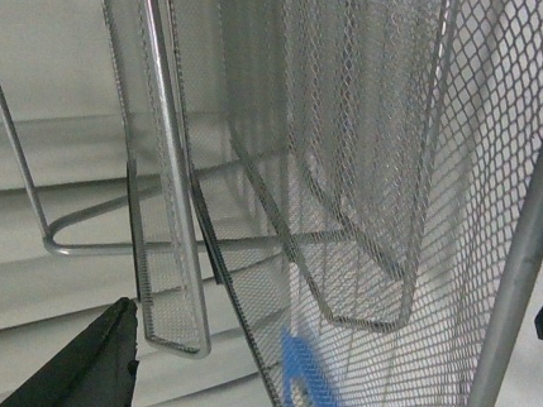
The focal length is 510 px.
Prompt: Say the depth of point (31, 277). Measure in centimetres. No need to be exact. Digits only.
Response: 58

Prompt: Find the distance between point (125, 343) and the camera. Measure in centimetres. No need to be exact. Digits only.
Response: 9

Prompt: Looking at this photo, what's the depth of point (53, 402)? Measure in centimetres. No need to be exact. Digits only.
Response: 7

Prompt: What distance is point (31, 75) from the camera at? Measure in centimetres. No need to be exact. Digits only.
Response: 48

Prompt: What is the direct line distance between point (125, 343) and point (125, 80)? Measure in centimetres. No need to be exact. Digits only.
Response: 46

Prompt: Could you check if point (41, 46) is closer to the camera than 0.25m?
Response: No.

